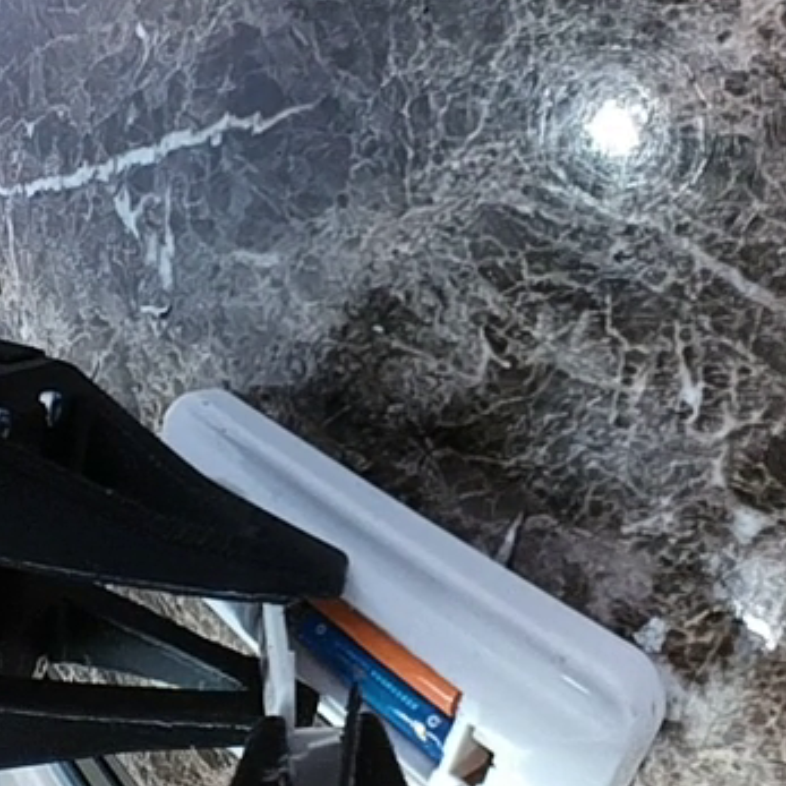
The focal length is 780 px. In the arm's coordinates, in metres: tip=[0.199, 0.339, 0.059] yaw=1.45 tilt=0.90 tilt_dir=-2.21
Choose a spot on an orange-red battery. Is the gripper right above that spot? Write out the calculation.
Orange-red battery: pixel (368, 635)
Going straight down, the gripper lands at: (459, 675)
Gap right in the image ~ -0.018 m
Gap up in the image ~ 0.003 m
Image right, in the arm's axes = (cos(yaw), sin(yaw)) = (cos(1.45), sin(1.45)) = (0.121, 0.993)
Image up, in the arm's axes = (-sin(yaw), cos(yaw)) = (-0.993, 0.121)
Move = gap right * image right + gap up * image up = -0.018 * (0.121, 0.993) + 0.003 * (-0.993, 0.121) = (-0.005, -0.018) m
Goal = tip + move = (0.199, 0.339) + (-0.005, -0.018) = (0.194, 0.321) m
Length of the move = sqrt((-0.005)**2 + (-0.018)**2) = 0.019 m
Lined up (within 0.02 m)? 0.019 < 0.02, so yes
